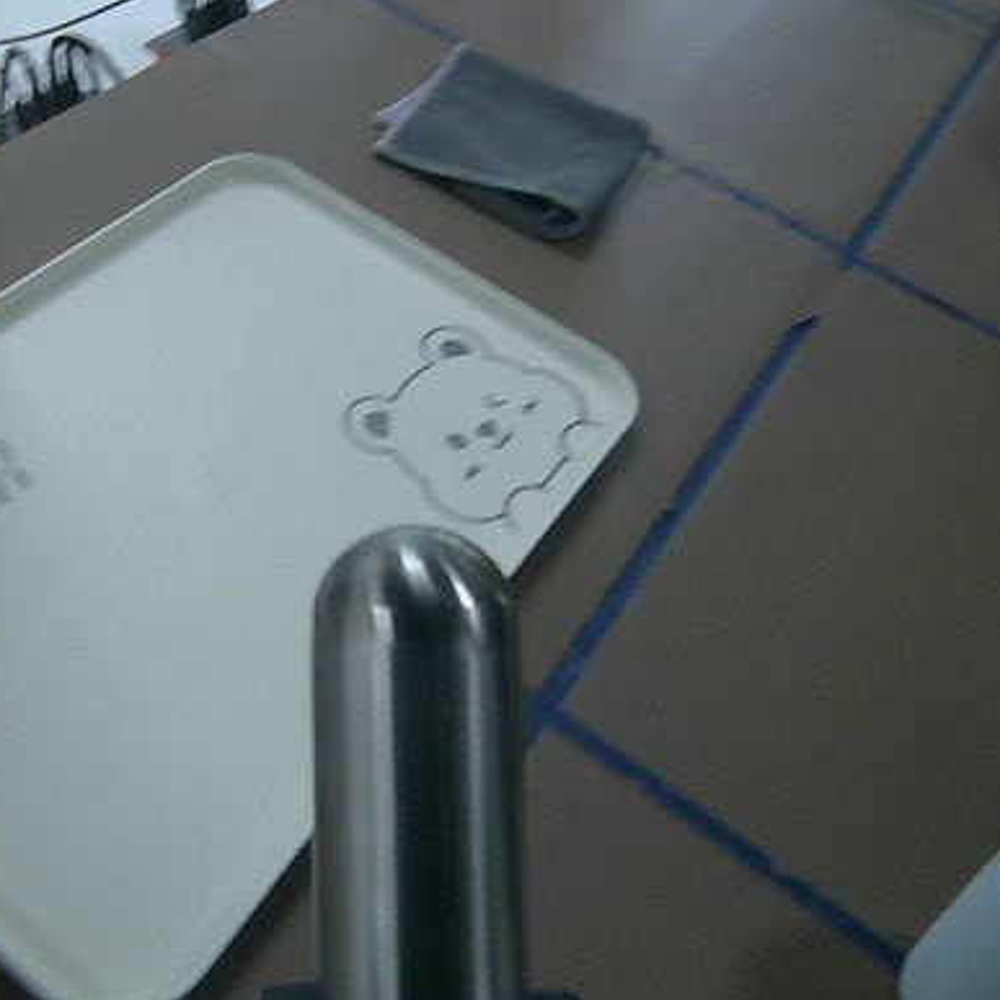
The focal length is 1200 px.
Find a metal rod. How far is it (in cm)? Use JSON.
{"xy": [419, 887], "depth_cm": 10.9}
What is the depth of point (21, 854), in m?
0.387
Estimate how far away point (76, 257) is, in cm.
56.3
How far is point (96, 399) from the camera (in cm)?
51.6
